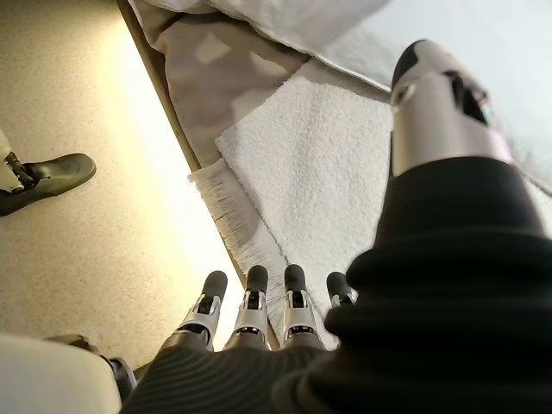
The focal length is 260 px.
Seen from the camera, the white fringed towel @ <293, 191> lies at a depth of 336 mm.
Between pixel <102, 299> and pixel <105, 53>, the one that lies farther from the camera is pixel <105, 53>.
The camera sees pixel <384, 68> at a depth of 276 mm.
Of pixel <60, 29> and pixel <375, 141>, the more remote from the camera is pixel <60, 29>.
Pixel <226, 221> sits 365 mm from the camera.
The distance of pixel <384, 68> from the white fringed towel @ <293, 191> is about 163 mm.
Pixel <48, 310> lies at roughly 415 mm from the camera.
